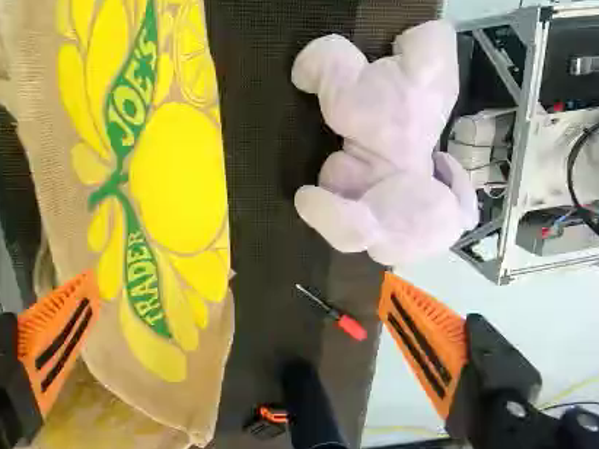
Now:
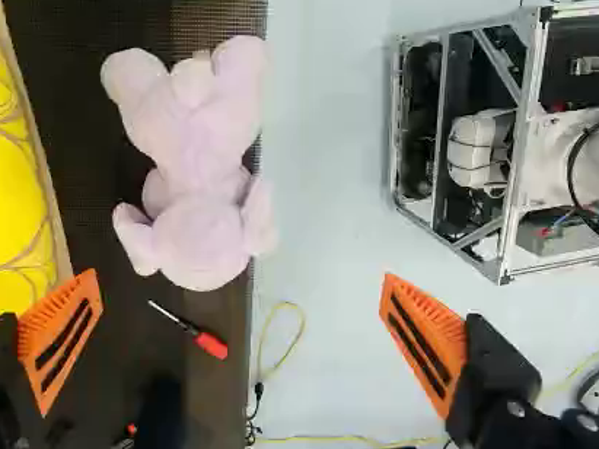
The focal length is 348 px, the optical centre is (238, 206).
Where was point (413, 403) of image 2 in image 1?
hidden
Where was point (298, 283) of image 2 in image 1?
hidden
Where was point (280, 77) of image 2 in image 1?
hidden
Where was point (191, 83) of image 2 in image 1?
[428, 65]
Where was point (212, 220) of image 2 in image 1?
[434, 196]
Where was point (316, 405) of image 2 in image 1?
[373, 396]
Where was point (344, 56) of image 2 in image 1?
hidden
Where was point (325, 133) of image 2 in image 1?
hidden
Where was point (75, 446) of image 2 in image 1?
hidden
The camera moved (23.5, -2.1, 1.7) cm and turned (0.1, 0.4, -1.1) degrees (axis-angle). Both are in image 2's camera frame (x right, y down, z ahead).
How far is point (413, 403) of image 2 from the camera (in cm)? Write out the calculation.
Match in image 1: hidden, so can't triangulate
Depth by eye ≈ 162.8 cm
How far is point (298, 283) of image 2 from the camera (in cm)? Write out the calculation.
Match in image 1: hidden, so can't triangulate
Depth by eye ≈ 133.0 cm
